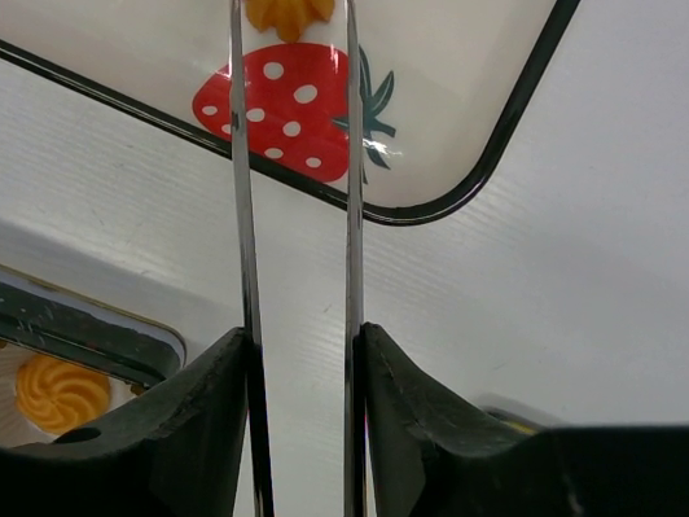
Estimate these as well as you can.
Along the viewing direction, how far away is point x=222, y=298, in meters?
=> It's roughly 0.238 meters from the lens.
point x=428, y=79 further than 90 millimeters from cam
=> yes
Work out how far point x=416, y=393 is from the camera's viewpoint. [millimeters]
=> It's roughly 92 millimeters from the lens.
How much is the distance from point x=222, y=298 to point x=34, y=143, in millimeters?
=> Roughly 104 millimeters in a straight line.
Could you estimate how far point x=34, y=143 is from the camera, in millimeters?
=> It's 211 millimeters away.
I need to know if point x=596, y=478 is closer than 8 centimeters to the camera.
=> yes
